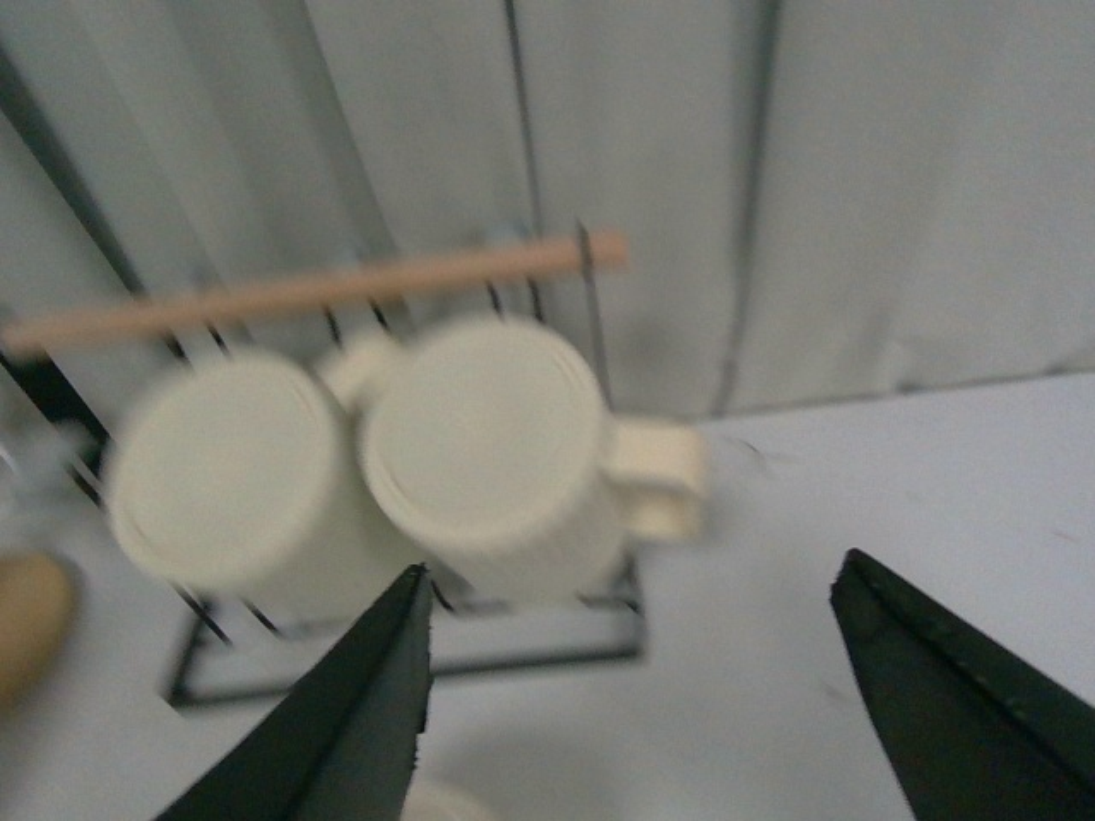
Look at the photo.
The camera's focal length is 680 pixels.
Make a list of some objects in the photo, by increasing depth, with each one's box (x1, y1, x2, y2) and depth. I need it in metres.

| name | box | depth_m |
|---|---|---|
| white mug | [325, 315, 707, 602] | 0.198 |
| white mug | [104, 351, 423, 619] | 0.202 |
| black metal dish rack | [0, 224, 647, 710] | 0.318 |

